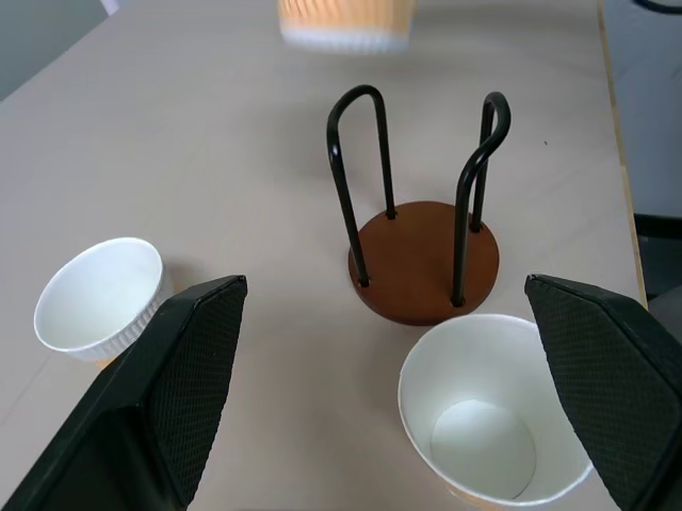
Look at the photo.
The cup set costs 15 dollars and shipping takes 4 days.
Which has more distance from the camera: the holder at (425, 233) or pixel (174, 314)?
The holder at (425, 233).
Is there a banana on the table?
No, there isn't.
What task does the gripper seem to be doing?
Picking up or arranging cups
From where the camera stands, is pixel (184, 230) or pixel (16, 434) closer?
Pixel (16, 434).
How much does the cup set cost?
The cup set costs 15 dollars.
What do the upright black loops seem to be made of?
Metal, possibly coated
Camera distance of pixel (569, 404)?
0.08 meters.
